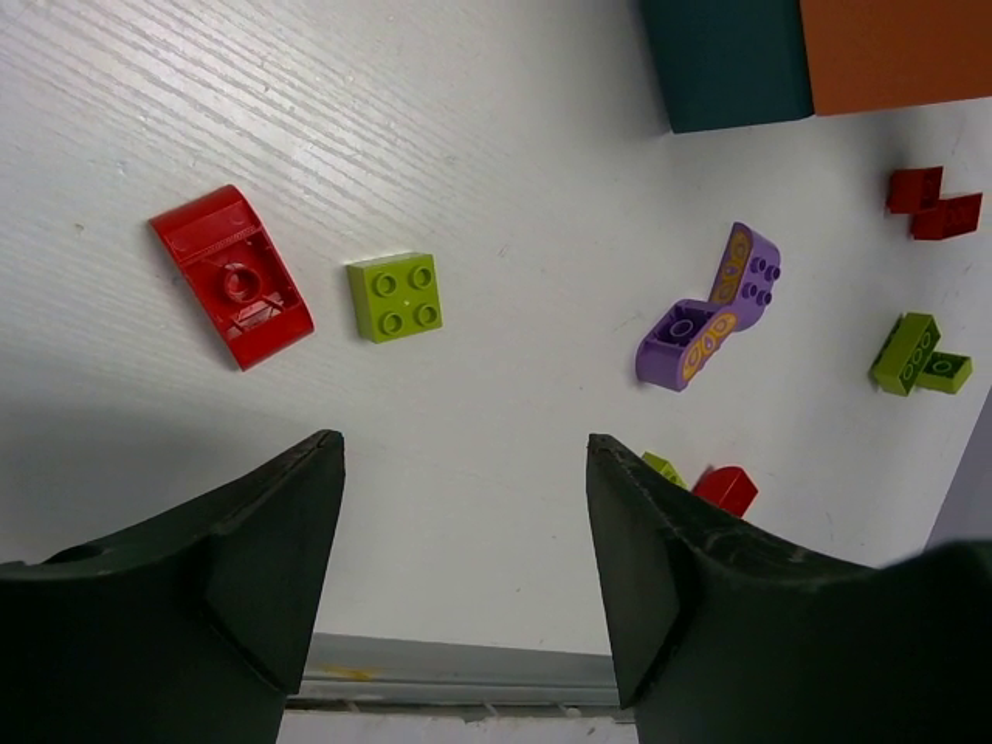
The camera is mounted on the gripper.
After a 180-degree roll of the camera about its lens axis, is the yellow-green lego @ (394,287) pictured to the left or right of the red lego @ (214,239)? left
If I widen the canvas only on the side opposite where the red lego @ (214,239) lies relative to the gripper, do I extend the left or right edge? right
